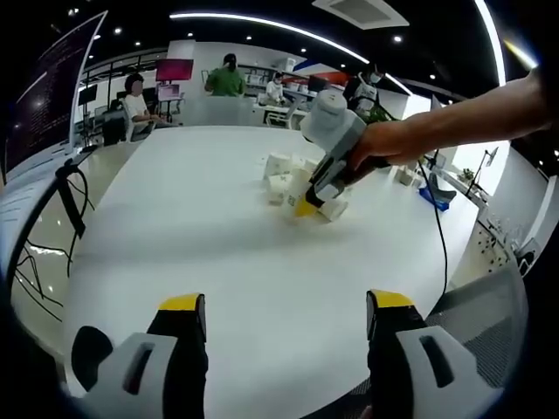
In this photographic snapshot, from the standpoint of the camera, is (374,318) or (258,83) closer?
(374,318)

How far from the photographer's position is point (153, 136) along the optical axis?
0.701 meters

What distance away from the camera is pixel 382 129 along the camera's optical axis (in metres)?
0.193

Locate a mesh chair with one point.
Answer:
(490, 314)

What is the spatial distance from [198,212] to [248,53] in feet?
17.108

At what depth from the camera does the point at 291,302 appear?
0.712 ft

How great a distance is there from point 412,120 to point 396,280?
0.260m

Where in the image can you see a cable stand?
[71, 202]

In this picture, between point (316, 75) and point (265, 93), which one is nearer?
point (265, 93)

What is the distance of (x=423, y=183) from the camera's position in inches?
28.88

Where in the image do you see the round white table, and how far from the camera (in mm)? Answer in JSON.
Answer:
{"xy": [175, 227], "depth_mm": 280}

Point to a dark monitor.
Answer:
(51,87)

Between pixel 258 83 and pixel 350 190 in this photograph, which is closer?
pixel 350 190

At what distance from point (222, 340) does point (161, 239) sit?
188 mm

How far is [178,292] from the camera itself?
0.190m

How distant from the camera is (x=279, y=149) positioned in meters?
0.740

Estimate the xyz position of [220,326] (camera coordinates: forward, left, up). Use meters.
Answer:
(0.172, 0.072, -0.131)

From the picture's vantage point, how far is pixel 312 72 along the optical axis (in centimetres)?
448.5

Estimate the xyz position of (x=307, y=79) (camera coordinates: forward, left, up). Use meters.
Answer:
(4.498, -0.678, 3.885)

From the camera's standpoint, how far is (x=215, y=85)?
5.890 ft

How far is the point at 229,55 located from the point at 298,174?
2341 mm
